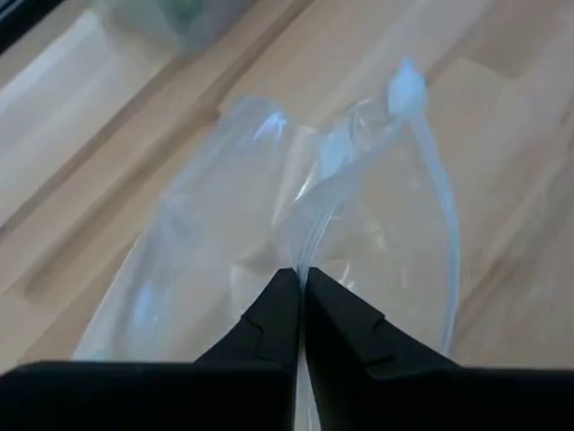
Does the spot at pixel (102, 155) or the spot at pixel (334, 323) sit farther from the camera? The spot at pixel (102, 155).
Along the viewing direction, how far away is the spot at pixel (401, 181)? 0.264 metres.
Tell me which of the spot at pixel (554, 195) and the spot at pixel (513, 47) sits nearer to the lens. The spot at pixel (554, 195).
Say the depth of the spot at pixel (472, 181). 0.260 metres.
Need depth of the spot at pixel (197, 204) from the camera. 0.265 metres.
